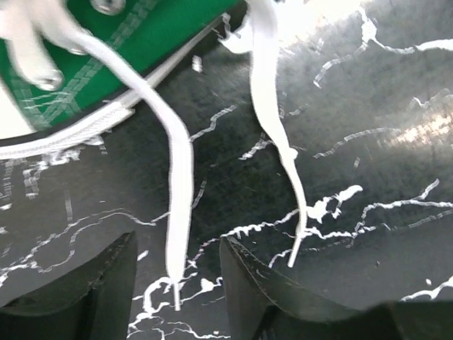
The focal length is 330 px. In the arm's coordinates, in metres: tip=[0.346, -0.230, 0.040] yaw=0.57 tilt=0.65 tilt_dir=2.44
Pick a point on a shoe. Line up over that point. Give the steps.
Shoe: pixel (9, 85)
Spot straight below the gripper: (191, 225)
Error right in the picture ≈ -0.062 m
Error up in the picture ≈ 0.066 m
Picture right, in the arm's axes = (cos(yaw), sin(yaw)) = (cos(0.57), sin(0.57)) = (0.842, 0.540)
Picture up, in the arm's axes = (-sin(yaw), cos(yaw)) = (-0.540, 0.842)
Move = error right * picture right + error up * picture up = -0.062 * (0.842, 0.540) + 0.066 * (-0.540, 0.842) = (-0.088, 0.022) m
Target = tip + move = (0.346, -0.230) + (-0.088, 0.022) = (0.258, -0.208) m
Length of the move = sqrt((-0.088)^2 + 0.022^2) = 0.091 m
Lined up before moving (within 0.02 m)? 0.091 >= 0.02, so no
